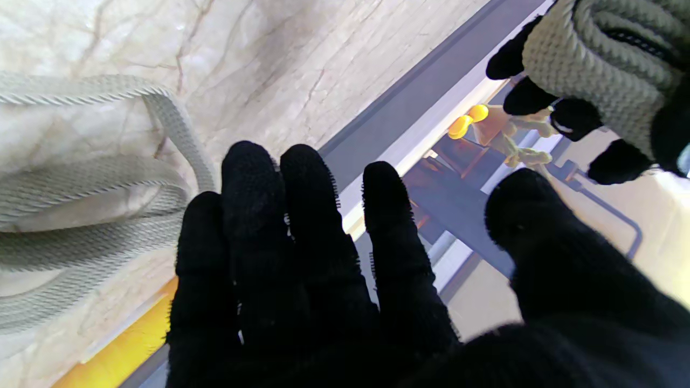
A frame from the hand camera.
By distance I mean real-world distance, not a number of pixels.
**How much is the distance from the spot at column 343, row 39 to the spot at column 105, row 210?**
Just about 0.283 m.

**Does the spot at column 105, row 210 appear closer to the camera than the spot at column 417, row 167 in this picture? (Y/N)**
Y

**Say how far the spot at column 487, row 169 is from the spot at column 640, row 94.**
Close to 0.360 m.

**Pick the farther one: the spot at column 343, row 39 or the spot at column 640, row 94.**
The spot at column 343, row 39.

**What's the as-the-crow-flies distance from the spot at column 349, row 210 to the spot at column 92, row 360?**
approx 0.387 m

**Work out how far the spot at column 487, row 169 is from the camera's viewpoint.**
About 0.465 m.

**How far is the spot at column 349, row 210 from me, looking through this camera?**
0.448 m.

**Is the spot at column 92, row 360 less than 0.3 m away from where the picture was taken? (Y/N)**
N

